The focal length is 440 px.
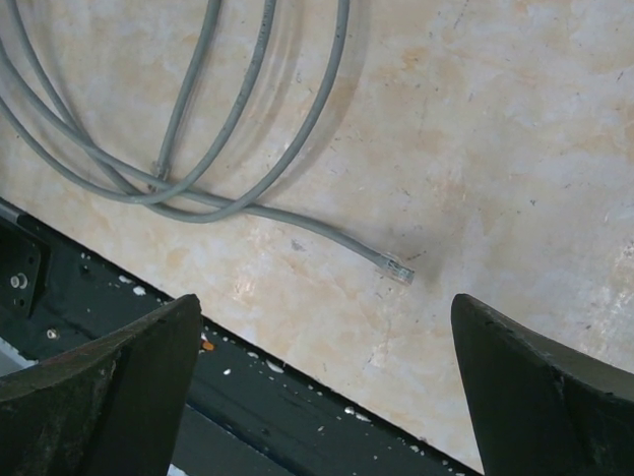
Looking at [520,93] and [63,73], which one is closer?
[520,93]

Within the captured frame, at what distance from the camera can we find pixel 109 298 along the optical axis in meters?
0.36

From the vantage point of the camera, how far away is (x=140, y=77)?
0.33 meters

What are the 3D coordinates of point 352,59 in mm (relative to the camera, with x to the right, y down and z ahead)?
(21, -107, 263)

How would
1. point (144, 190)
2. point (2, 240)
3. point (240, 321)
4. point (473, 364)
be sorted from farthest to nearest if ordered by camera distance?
point (2, 240) > point (144, 190) > point (240, 321) > point (473, 364)

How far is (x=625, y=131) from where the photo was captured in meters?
0.21

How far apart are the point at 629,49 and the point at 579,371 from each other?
20.0cm

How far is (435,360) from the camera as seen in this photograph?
25.8 cm

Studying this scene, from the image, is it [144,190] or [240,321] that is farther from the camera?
[144,190]

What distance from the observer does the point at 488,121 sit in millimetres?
235

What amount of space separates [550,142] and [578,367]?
0.573ft

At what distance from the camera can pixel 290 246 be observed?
29.0 centimetres

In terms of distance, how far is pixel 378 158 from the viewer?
26.1cm

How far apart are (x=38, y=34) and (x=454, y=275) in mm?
378

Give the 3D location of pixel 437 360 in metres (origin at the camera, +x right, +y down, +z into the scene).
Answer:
(0.072, 0.073, 0.257)

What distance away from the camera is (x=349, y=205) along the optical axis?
10.68 inches

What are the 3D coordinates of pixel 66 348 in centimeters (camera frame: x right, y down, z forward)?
(-20.8, 9.2, 37.2)

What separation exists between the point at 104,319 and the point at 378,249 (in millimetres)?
235

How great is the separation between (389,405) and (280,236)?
12.8 cm

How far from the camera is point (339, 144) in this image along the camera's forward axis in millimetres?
270

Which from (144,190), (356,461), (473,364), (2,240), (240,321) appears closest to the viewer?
(473,364)

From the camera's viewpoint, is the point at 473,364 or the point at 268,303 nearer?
the point at 473,364

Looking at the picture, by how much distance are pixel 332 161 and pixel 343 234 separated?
46mm
